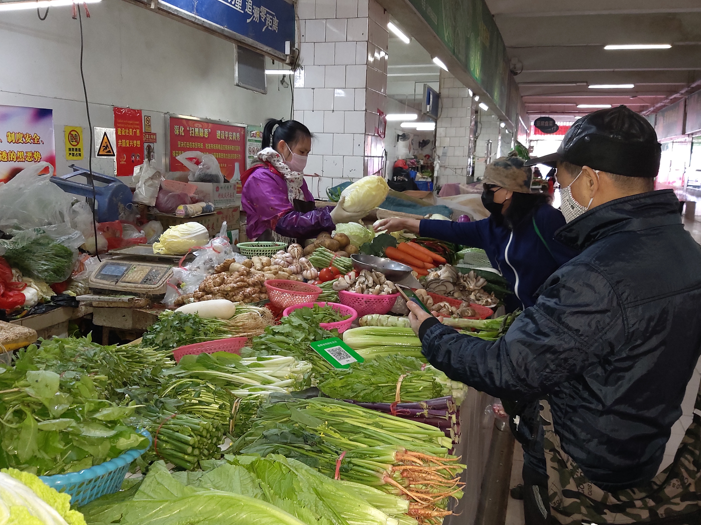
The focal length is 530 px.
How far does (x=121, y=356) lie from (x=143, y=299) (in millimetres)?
1700

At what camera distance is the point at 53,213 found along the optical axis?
5446 mm

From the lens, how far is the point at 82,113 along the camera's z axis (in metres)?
8.14

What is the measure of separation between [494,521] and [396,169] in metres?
14.7

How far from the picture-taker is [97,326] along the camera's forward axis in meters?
5.22

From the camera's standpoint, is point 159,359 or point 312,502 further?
point 159,359

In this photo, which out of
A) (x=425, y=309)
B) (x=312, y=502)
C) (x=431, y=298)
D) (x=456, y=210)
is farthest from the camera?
(x=456, y=210)

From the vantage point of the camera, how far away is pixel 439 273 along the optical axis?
4394 millimetres

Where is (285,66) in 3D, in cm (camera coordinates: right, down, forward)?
(-81, -246, 660)

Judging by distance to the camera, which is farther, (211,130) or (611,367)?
(211,130)

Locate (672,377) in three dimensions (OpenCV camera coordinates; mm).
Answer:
(1089, 390, 1824)

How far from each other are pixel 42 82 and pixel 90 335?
6.62m

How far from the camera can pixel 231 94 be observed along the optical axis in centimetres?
1238

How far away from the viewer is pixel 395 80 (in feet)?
68.6

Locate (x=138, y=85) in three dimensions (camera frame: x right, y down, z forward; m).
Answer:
(-3.80, -3.17, 9.39)

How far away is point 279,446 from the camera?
1.67 metres

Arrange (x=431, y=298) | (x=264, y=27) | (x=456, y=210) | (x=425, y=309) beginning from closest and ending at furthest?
(x=425, y=309)
(x=431, y=298)
(x=264, y=27)
(x=456, y=210)

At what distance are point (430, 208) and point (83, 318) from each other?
428 cm

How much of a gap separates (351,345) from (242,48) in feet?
13.1

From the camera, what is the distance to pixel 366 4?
19.5 ft

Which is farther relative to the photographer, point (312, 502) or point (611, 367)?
point (611, 367)

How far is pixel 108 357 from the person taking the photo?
2184 millimetres

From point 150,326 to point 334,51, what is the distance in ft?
14.3
